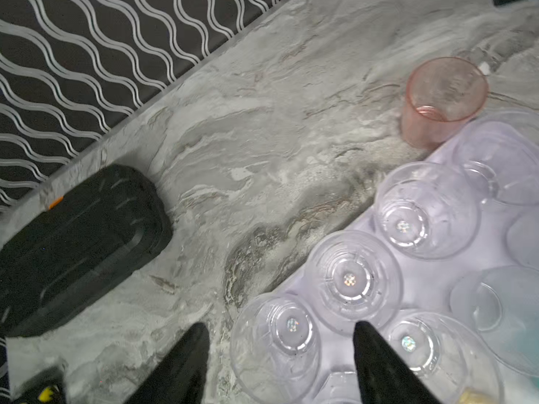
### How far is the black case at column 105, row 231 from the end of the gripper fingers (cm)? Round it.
33 cm

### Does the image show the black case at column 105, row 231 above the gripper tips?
yes

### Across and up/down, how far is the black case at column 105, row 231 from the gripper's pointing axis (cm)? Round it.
24 cm to the left / 10 cm down

